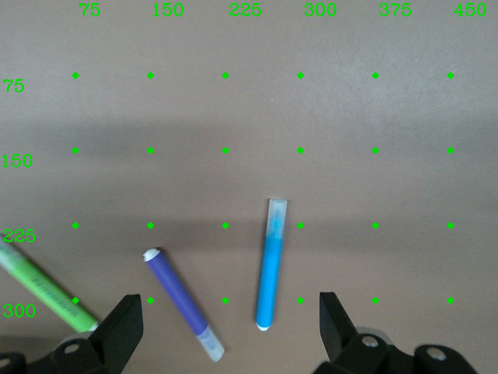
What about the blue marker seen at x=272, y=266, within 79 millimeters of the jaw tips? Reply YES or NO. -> NO.
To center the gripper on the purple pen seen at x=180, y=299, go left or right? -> Left.
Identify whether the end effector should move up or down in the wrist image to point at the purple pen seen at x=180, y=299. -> Down.
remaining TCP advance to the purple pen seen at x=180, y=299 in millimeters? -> 117 millimeters.
